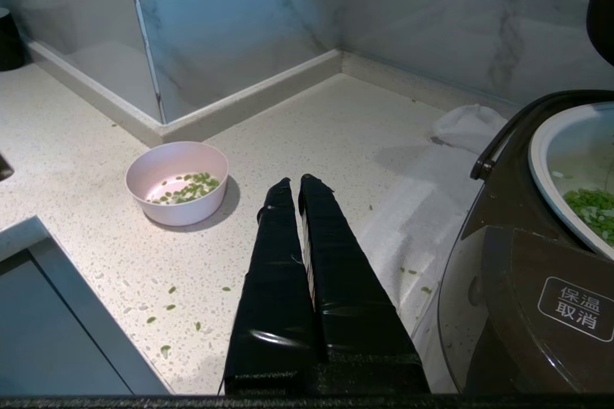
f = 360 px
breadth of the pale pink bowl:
11.6 cm.
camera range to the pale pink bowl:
39.2 cm.
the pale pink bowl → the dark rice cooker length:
32.5 cm.
